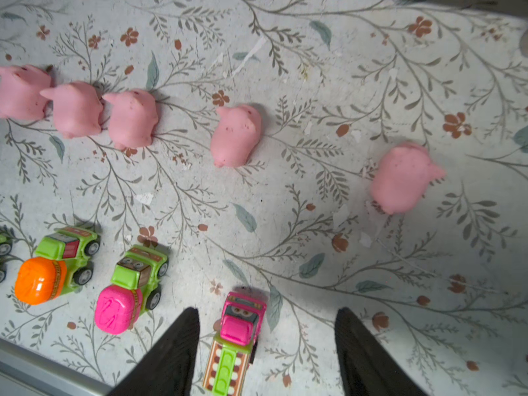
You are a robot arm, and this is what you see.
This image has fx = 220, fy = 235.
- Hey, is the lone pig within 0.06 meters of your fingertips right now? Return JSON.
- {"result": false}
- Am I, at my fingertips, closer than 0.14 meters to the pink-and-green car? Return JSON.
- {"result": true}
